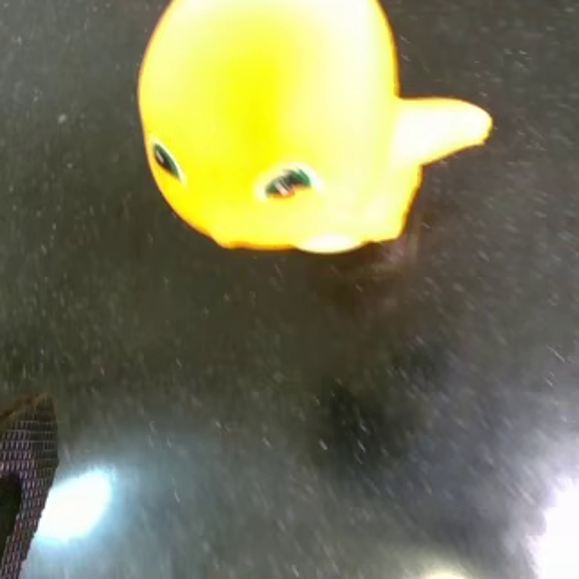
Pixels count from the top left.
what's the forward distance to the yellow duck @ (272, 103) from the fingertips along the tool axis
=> 5.3 cm
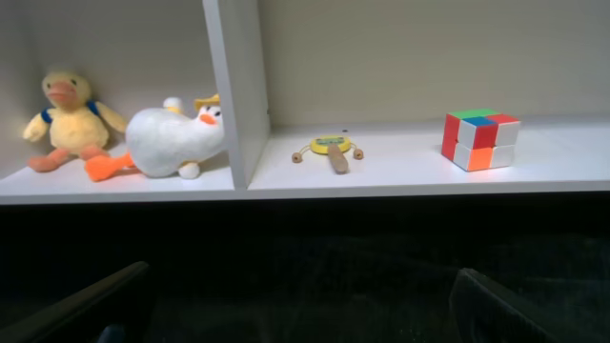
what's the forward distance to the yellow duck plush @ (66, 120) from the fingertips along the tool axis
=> 30.5 cm
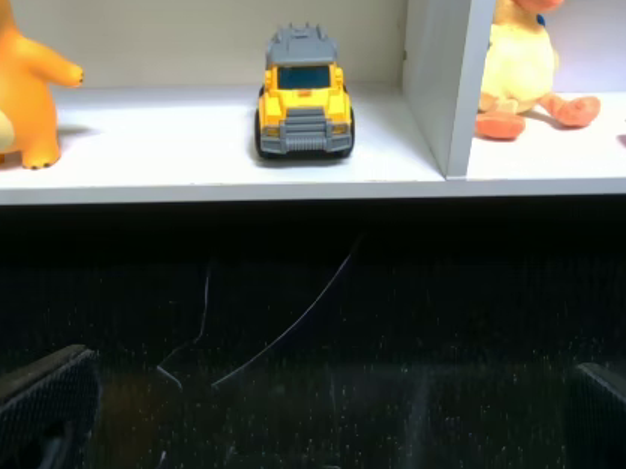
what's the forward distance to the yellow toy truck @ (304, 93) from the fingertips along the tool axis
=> 22.7 cm
